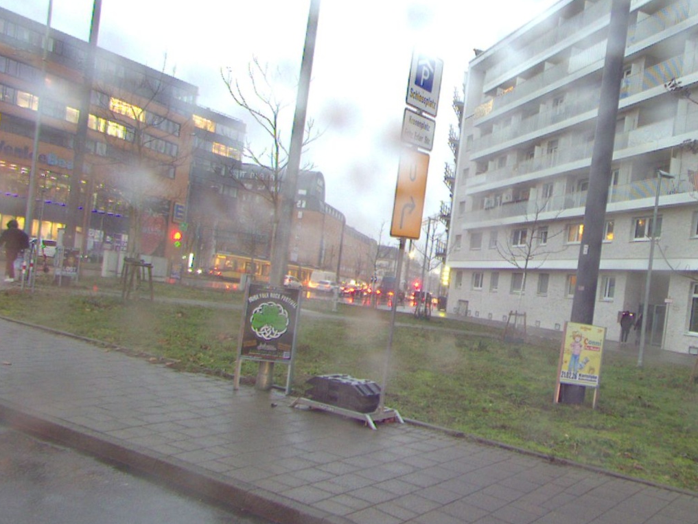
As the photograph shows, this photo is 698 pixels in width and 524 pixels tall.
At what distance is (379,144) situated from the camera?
712cm

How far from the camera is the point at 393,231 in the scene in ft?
22.8

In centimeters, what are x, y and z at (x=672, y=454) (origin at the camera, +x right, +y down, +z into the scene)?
(359, 207, 699)

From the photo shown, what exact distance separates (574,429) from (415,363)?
5.61 meters

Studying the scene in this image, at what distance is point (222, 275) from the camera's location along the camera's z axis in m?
78.3

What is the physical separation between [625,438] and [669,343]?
85.0ft

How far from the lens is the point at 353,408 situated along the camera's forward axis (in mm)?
7267

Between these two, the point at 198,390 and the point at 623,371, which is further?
the point at 623,371

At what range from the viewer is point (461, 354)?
15894mm

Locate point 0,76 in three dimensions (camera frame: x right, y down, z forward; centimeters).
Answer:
(-3944, -2032, 8874)

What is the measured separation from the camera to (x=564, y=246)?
40.4 meters

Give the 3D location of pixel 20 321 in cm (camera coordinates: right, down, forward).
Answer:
(-547, 101, 1267)

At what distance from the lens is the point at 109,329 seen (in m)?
13.2

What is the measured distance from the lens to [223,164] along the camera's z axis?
13.4 meters

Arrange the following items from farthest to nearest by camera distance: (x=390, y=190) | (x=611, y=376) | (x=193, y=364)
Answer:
1. (x=611, y=376)
2. (x=193, y=364)
3. (x=390, y=190)

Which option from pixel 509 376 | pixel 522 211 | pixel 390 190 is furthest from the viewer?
pixel 522 211

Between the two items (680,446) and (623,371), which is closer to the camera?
(680,446)

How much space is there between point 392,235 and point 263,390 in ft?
9.14

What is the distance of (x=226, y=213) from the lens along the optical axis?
4494 cm

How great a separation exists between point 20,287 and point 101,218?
1476 cm

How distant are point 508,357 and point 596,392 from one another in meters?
6.96

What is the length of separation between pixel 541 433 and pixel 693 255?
84.3 feet
